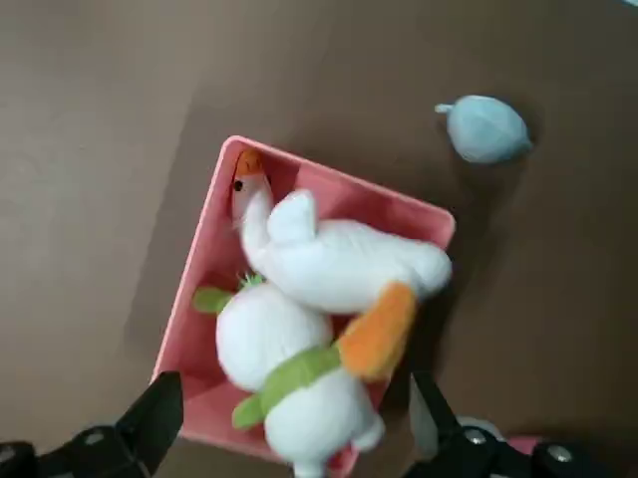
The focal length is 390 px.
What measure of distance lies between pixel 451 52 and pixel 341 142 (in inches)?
6.46

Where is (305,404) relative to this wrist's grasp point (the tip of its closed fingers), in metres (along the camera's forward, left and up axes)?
(0.198, 0.005, -0.096)

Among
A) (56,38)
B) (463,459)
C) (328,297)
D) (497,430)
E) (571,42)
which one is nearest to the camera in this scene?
(463,459)

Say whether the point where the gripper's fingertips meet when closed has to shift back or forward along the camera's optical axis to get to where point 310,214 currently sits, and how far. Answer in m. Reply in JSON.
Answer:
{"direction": "forward", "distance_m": 0.208}

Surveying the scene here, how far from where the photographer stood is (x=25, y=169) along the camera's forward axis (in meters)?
0.446

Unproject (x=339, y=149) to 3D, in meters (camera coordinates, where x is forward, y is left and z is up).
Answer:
(0.460, -0.023, 0.108)

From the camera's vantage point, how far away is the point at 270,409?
366 millimetres

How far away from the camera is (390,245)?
0.361 meters

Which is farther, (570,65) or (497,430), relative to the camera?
(497,430)

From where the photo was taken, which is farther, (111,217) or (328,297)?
(111,217)

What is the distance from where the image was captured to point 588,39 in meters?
0.451

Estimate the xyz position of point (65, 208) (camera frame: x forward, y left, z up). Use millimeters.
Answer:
(457, 304, 38)

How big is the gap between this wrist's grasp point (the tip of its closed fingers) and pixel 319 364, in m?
0.218

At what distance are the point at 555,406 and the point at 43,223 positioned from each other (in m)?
0.713

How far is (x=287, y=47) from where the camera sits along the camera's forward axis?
1.432 ft

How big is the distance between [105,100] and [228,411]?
15.42 inches

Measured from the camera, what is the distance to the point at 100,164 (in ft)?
1.476

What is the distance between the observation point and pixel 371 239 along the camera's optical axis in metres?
0.365

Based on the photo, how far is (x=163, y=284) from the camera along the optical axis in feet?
1.573

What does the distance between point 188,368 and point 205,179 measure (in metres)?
0.237

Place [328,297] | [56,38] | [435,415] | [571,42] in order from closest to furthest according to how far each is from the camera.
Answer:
1. [435,415]
2. [328,297]
3. [56,38]
4. [571,42]

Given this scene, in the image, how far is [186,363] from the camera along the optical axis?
476 mm

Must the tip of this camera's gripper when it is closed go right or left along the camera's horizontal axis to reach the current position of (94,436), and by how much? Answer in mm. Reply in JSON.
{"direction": "left", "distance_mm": 48}

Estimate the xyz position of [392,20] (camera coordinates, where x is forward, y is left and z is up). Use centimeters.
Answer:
(43.6, -8.2, 25.1)

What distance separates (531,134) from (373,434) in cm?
39.3

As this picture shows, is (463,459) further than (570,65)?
No

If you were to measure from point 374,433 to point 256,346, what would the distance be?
15.2cm
